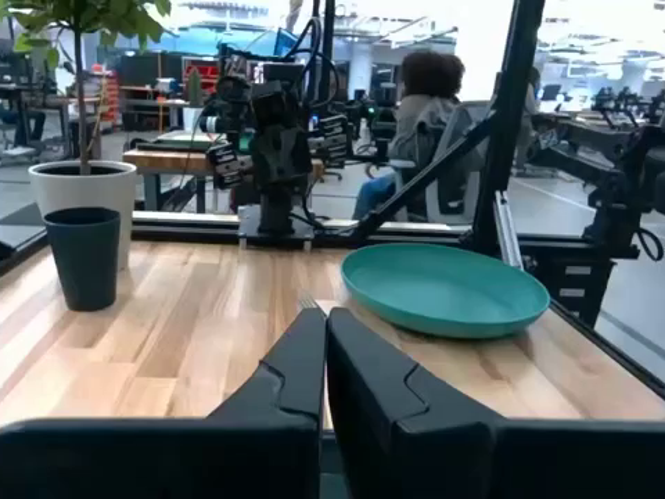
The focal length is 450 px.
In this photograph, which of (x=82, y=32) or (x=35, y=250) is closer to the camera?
(x=82, y=32)

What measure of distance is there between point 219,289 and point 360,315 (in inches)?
7.40

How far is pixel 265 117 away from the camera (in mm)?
629

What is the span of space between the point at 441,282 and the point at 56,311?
0.504 metres

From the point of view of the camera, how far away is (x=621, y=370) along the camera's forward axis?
477mm

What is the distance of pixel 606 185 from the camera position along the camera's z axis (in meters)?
0.823

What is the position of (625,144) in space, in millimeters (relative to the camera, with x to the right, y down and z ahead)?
(471, -169, 763)

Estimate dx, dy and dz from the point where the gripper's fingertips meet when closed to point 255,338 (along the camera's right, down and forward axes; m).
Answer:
(-0.083, 0.075, 0.362)

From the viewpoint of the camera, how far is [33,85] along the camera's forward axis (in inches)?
176.22

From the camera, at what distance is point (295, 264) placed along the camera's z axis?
0.684m

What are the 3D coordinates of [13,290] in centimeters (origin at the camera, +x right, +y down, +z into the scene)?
(-39.3, 5.0, 51.7)

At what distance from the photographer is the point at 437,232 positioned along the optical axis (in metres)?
0.833

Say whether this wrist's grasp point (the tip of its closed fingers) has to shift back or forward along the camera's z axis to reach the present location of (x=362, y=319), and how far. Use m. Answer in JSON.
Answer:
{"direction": "forward", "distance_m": 0.425}

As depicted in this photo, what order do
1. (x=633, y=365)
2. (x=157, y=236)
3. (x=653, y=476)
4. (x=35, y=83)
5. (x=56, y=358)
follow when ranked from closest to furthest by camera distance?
(x=653, y=476) < (x=56, y=358) < (x=633, y=365) < (x=157, y=236) < (x=35, y=83)

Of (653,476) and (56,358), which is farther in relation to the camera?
(56,358)

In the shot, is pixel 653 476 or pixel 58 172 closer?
pixel 653 476

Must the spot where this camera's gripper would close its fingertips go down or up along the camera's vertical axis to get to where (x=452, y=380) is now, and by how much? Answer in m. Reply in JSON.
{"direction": "down", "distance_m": 0.103}

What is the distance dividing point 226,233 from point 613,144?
2.142 feet

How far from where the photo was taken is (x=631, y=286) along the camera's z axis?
310.3 centimetres

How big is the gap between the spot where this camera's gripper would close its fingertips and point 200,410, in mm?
294

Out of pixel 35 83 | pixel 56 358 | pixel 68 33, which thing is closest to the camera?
pixel 56 358

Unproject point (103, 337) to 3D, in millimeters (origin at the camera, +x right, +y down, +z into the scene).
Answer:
(-237, 91, 443)

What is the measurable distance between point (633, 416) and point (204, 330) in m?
0.410

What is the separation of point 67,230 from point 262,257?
0.303 m

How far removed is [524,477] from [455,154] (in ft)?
2.444

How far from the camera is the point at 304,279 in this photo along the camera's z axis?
2.079 feet

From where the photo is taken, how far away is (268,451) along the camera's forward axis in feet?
0.110
